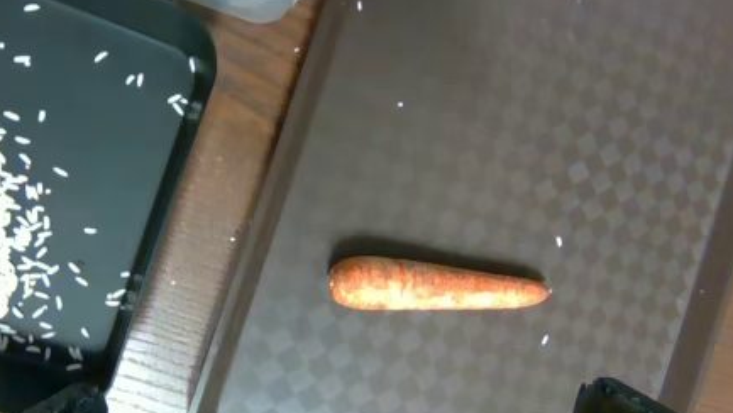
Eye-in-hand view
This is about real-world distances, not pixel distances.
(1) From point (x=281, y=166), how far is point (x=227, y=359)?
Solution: 4 inches
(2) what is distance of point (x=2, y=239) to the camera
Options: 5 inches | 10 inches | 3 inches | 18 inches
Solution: 10 inches
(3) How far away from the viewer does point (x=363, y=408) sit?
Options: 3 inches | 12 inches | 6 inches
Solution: 12 inches
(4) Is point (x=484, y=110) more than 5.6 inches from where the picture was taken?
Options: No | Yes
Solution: Yes
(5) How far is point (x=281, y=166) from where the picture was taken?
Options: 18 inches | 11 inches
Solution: 11 inches
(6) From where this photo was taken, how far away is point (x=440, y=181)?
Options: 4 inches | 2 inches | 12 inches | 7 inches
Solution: 12 inches
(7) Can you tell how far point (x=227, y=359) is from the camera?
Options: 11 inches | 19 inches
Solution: 11 inches
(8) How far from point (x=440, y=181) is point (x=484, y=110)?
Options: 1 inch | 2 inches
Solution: 2 inches
